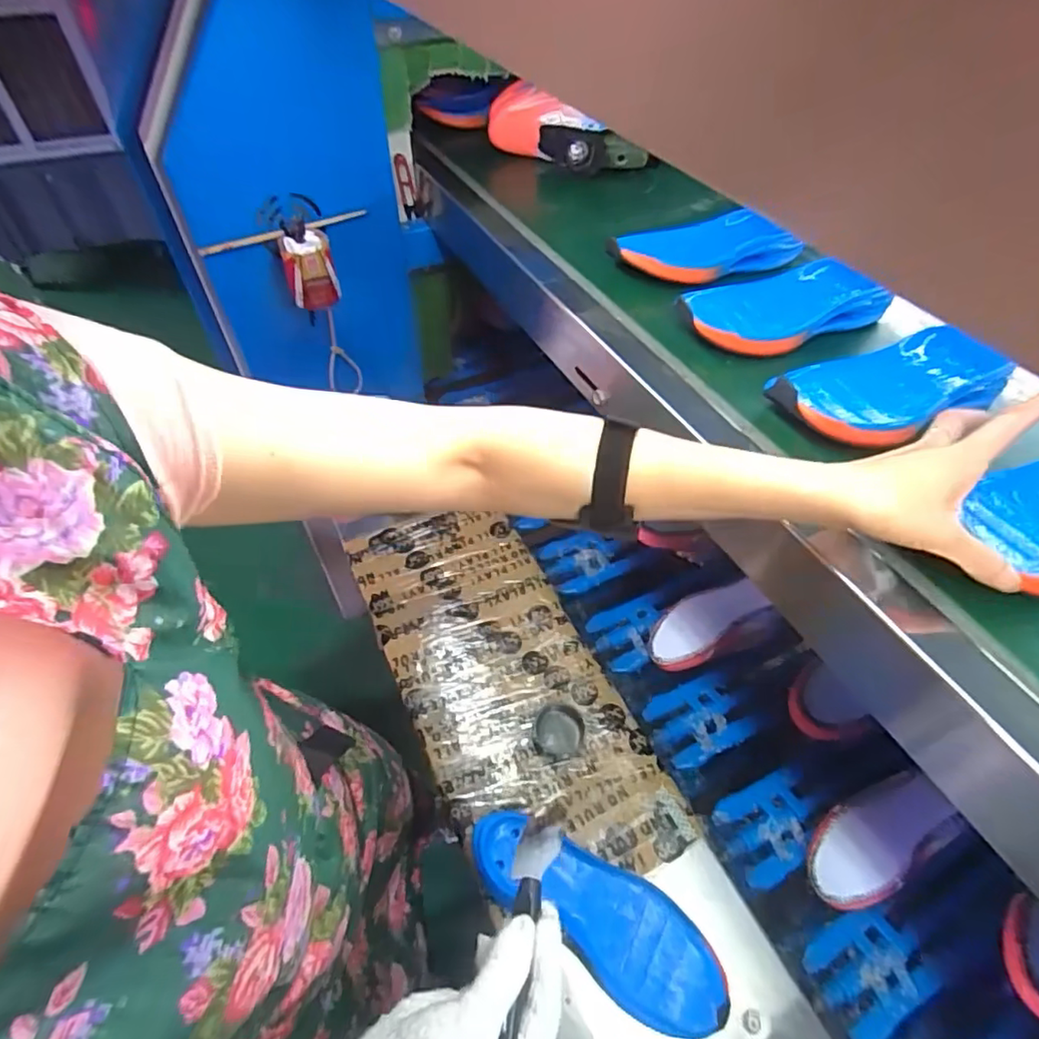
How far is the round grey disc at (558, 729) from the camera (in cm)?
69.9
